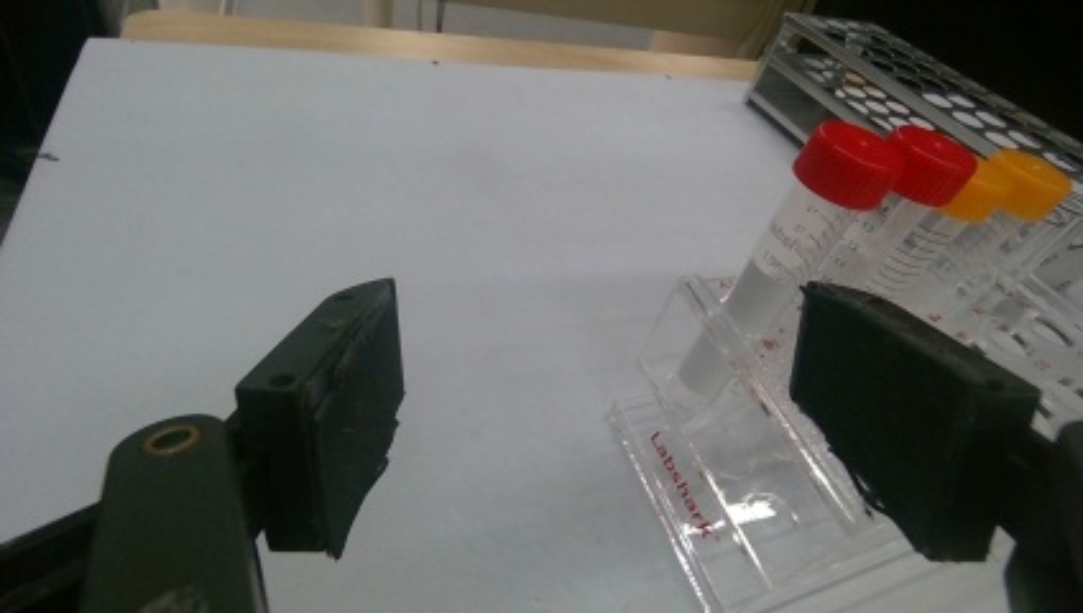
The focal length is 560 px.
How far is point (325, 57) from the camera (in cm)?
36.4
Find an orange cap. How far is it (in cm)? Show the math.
Location: (1040, 182)
Endpoints: (996, 153), (1052, 209)
Span in the image = sqrt((1052 - 996)^2 + (209 - 153)^2) = 79 px
Physical span ≈ 2.1 cm
Distance = focal length * physical span / span in the image = 560 * 2.1 / 79 = 14.9 cm
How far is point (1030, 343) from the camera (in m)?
0.189
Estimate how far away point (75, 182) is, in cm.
23.6
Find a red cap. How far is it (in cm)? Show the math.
Location: (846, 164)
Endpoints: (808, 143), (890, 189)
Span in the image = sqrt((890 - 808)^2 + (189 - 143)^2) = 94 px
Physical span ≈ 2.0 cm
Distance = focal length * physical span / span in the image = 560 * 2.0 / 94 = 11.9 cm
